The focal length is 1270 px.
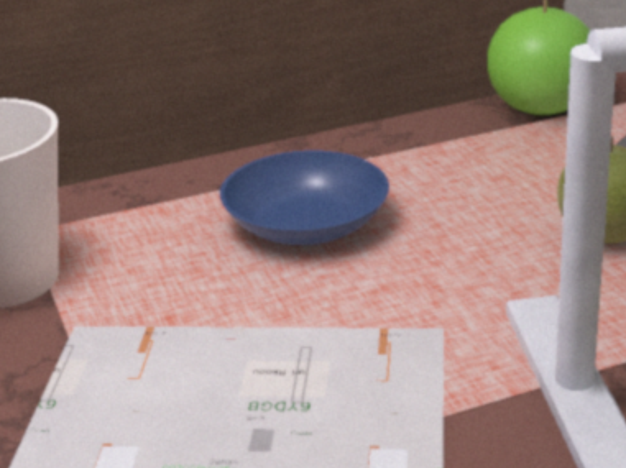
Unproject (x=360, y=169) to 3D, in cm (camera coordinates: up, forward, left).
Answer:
(4.3, 84.2, -3.2)

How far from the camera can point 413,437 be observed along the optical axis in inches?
24.93

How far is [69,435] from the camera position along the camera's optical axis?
65.0cm

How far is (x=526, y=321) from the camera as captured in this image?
695 mm

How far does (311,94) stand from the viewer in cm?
134.0

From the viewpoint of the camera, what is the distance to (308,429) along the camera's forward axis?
644mm

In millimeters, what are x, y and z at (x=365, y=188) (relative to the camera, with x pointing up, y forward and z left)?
(30, 834, -35)

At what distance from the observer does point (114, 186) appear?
88.8 cm

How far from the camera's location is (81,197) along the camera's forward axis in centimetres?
87.5

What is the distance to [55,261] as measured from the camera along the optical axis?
2.534ft

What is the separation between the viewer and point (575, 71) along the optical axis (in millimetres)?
557
